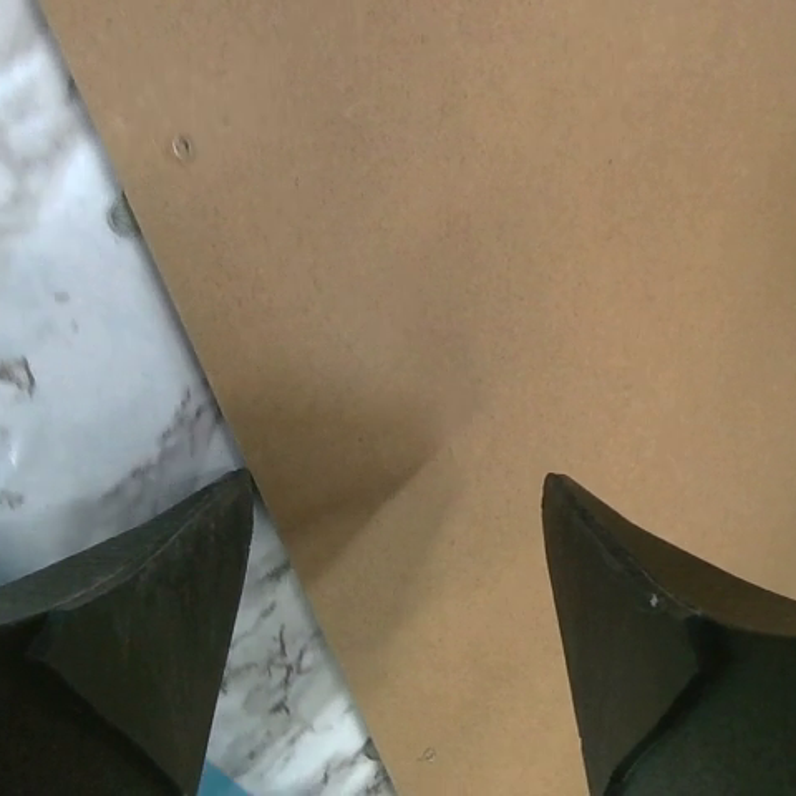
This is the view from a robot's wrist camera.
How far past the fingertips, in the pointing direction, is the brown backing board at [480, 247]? The approach depth from the fingertips to the brown backing board at [480, 247] is about 5.4 centimetres.
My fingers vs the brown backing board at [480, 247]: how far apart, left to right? The left/right displacement of the brown backing board at [480, 247] relative to the tool tip is 2.1 centimetres to the right.
